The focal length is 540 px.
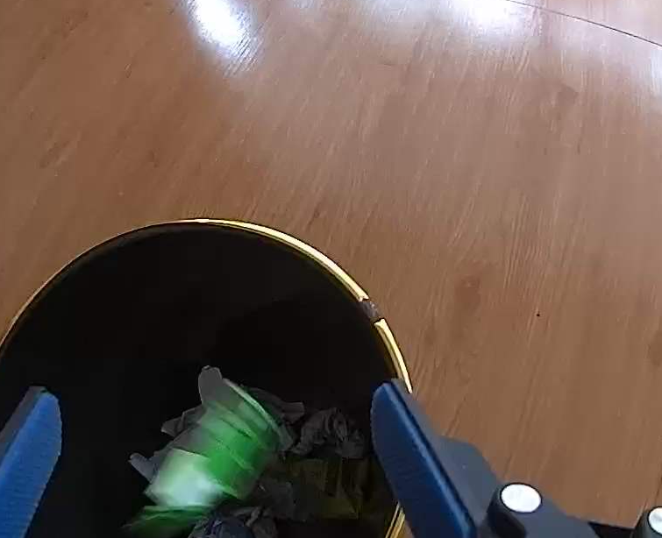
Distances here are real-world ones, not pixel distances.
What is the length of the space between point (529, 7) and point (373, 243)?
0.46m

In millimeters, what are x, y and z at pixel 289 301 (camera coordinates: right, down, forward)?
(-25, 20, 330)

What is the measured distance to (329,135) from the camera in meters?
0.63

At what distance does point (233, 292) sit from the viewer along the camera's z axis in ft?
1.14

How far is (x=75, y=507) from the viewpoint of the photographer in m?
0.32

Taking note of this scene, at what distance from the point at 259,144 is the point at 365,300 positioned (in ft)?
1.39

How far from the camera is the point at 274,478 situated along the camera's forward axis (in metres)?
0.40

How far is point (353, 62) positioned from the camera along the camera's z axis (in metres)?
0.68

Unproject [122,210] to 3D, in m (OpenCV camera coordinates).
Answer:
(-0.254, -0.072, 0.620)

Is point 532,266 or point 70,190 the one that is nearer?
point 532,266

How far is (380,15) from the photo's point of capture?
2.333 ft

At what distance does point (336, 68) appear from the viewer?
67.4 centimetres

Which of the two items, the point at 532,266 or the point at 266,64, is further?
the point at 266,64

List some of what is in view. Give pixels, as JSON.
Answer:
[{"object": "green wrapper", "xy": [217, 457]}]

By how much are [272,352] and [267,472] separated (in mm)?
96

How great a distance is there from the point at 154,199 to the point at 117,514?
1.267ft

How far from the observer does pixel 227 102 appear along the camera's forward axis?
0.67 m

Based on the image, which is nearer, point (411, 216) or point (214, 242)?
point (214, 242)
